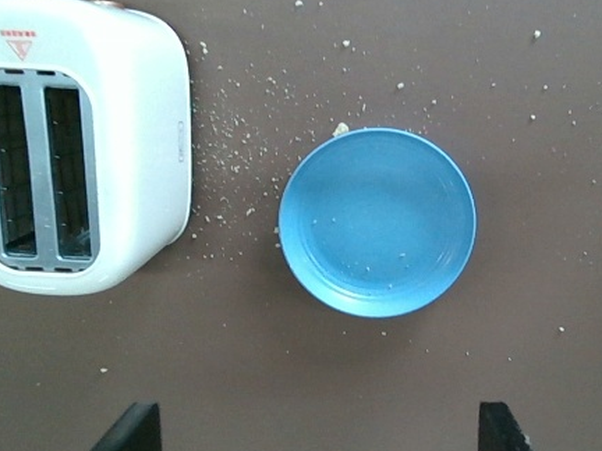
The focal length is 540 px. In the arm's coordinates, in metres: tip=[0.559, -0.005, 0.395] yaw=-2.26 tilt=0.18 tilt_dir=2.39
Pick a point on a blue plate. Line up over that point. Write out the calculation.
Blue plate: at (376, 208)
Going straight down, the gripper lands at: (349, 168)
Offset right in the picture: about 0.028 m
Offset up in the picture: about -0.042 m
Picture right, in the arm's axes = (cos(yaw), sin(yaw)) = (cos(-2.26), sin(-2.26)) = (-0.636, -0.772)
Picture up, in the arm's axes = (-sin(yaw), cos(yaw)) = (0.772, -0.636)
Move = offset right * picture right + offset up * picture up = 0.028 * (-0.636, -0.772) + (-0.042) * (0.772, -0.636) = (-0.050, 0.005) m
New position = tip + move = (0.559, -0.005) + (-0.050, 0.005) = (0.509, 0.000) m
Length of the move = sqrt((-0.050)^2 + 0.005^2) = 0.050 m
Lined up before the move (within 0.02 m)? 0.050 >= 0.02, so no
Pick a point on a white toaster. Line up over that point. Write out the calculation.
White toaster: at (67, 89)
Going straight down, the gripper lands at: (349, 168)
Offset right in the picture: about -0.193 m
Offset up in the picture: about 0.090 m
Picture right, in the arm's axes = (cos(yaw), sin(yaw)) = (cos(-2.26), sin(-2.26)) = (-0.636, -0.772)
Picture up, in the arm's axes = (-sin(yaw), cos(yaw)) = (0.772, -0.636)
Move = offset right * picture right + offset up * picture up = -0.193 * (-0.636, -0.772) + 0.090 * (0.772, -0.636) = (0.192, 0.092) m
New position = tip + move = (0.559, -0.005) + (0.192, 0.092) = (0.751, 0.087) m
Length of the move = sqrt(0.192^2 + 0.092^2) = 0.213 m
Lined up before the move (within 0.02 m)? 0.213 >= 0.02, so no
